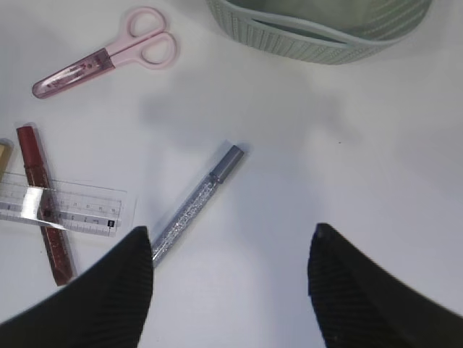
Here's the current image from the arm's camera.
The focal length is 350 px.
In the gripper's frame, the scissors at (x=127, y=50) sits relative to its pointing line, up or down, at 3.4 centimeters up.
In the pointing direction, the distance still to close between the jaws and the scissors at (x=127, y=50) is 20.9 centimeters.
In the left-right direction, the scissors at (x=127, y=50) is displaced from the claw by 8.0 centimeters to the left.
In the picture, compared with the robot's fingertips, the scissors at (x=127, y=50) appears higher.
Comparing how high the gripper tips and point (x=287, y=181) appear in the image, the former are lower.
